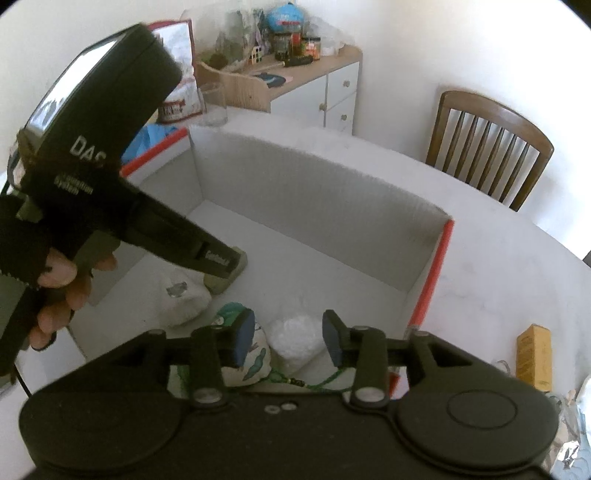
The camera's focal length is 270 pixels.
| further back: the white crinkled bag seen at (296, 342) or the spot at (523, 293) | spot at (523, 293) |
| the spot at (297, 388) depth estimate (cm) | 19.8 |
| Euclidean the white crinkled bag seen at (296, 342)–the spot at (504, 383) (cm) | 16.8 |
| the spot at (195, 156) z distance from camera (cm) | 29.2 |
| depth of the spot at (280, 445) (cm) | 4.2 |
